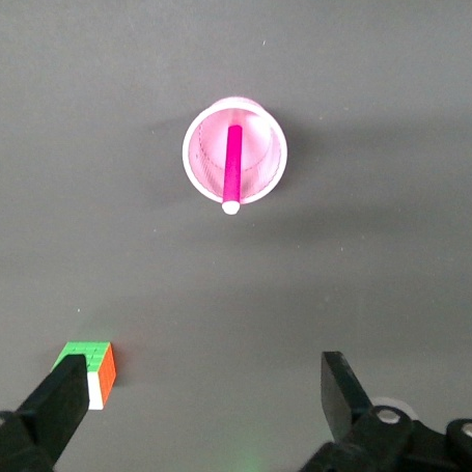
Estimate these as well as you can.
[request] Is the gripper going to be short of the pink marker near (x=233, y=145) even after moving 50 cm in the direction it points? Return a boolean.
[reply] false
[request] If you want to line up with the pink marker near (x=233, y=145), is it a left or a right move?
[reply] right
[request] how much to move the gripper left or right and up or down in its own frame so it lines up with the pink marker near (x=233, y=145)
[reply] right by 1.2 cm; up by 12.0 cm
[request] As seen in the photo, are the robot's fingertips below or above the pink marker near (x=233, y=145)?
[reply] below
